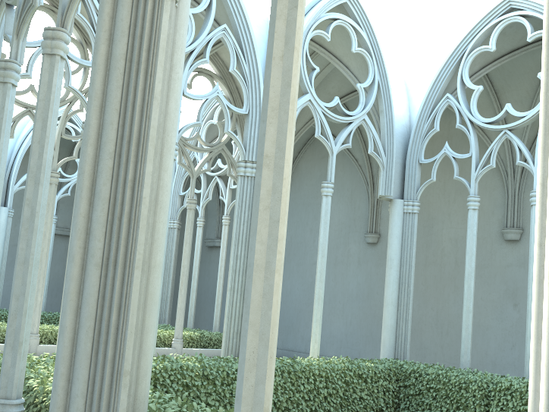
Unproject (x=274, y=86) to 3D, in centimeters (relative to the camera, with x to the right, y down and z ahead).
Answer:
(0, -60, 341)

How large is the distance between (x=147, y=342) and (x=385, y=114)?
31.7 ft

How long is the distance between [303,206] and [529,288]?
11866mm

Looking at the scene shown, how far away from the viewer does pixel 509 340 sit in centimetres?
1590

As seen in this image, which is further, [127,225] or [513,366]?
[513,366]

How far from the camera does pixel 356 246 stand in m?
20.3

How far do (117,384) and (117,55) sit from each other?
2166 millimetres

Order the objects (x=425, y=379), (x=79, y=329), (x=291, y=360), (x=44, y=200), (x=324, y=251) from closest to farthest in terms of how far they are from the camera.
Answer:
(x=79, y=329)
(x=44, y=200)
(x=291, y=360)
(x=425, y=379)
(x=324, y=251)

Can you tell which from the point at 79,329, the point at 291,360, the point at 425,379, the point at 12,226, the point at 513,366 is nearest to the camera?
the point at 79,329

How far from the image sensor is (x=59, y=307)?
26.6m

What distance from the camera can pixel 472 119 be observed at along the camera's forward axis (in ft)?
41.5

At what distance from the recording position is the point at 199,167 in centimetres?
1609

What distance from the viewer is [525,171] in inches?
640

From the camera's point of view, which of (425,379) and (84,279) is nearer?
(84,279)

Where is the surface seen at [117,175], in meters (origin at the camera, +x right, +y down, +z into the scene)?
(-1.04, -0.20, 4.50)

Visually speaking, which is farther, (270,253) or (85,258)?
(85,258)

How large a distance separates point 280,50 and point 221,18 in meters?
8.60

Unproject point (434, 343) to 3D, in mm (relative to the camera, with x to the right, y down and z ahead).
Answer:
(4218, 3627, 17562)

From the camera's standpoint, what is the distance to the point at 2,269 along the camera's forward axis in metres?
21.2

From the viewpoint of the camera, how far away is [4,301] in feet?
83.1

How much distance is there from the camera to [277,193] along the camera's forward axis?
3.32m

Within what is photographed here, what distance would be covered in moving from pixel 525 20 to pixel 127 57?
965 cm

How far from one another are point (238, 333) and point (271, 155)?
772cm
